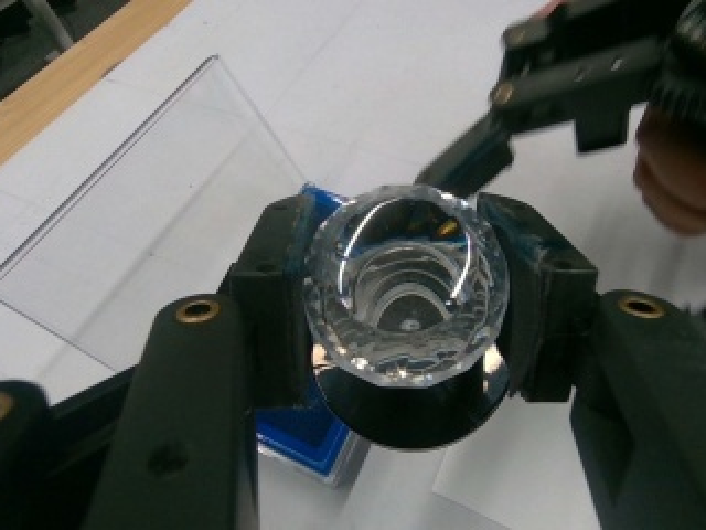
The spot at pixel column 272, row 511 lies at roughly 199 mm from the camera.
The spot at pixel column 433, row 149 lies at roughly 301 mm from the camera.
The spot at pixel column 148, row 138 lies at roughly 204 mm from the camera.
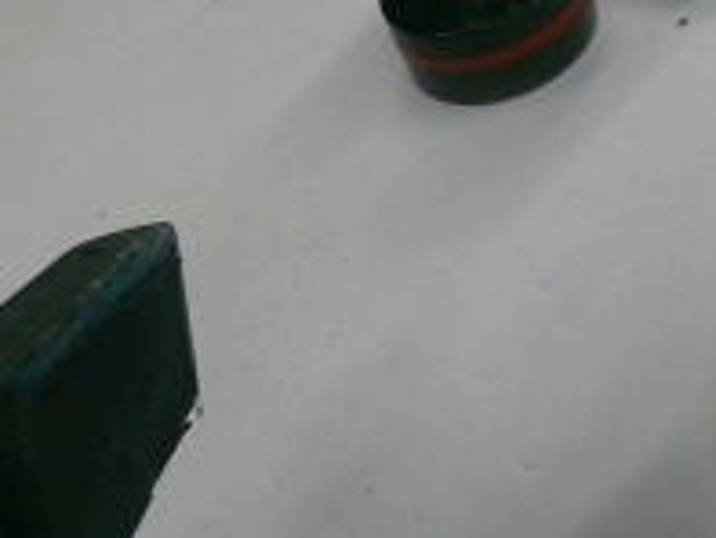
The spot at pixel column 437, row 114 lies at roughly 206 mm from the camera.
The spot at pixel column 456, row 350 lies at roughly 161 mm from the camera.
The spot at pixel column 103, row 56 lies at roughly 295 mm from the camera.
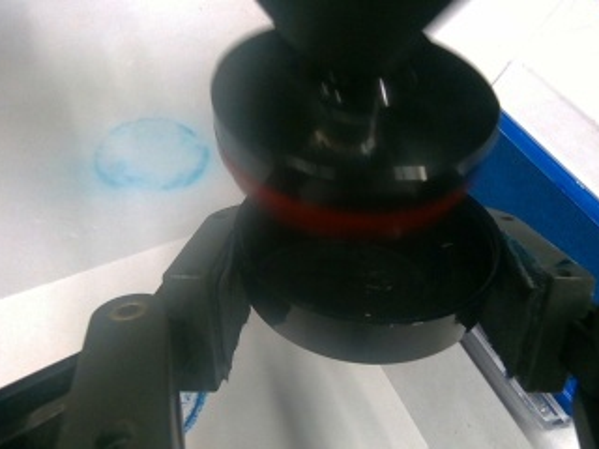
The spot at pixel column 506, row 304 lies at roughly 78 mm from the camera.
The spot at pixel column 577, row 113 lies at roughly 236 mm from the camera.
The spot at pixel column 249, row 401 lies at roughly 129 mm from the camera.
